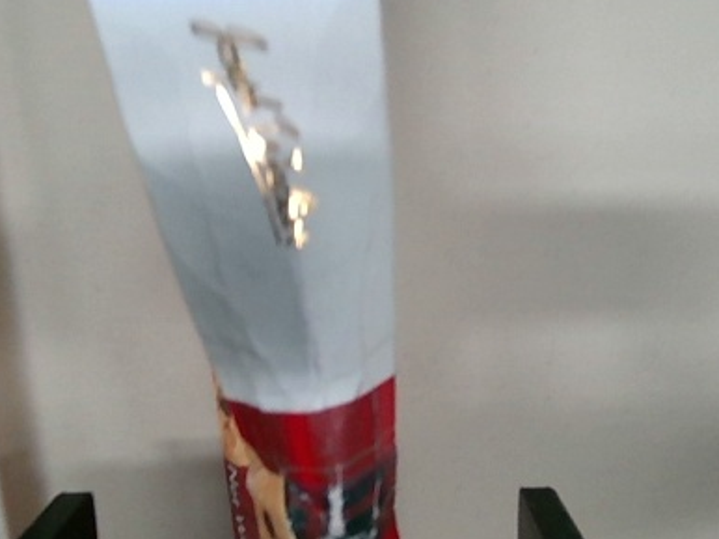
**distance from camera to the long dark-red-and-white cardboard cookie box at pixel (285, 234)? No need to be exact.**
9cm

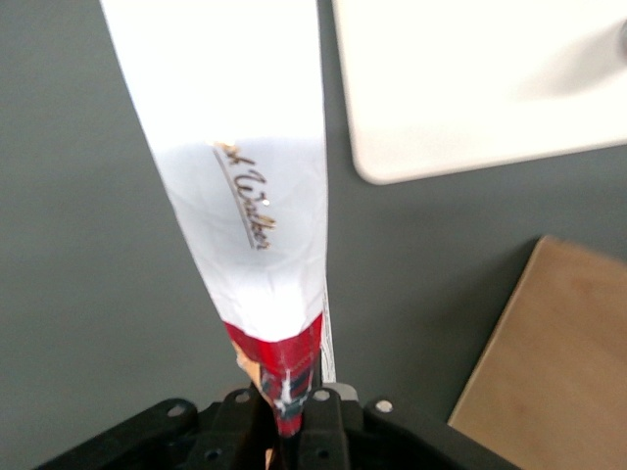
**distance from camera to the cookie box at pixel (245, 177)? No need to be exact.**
9cm

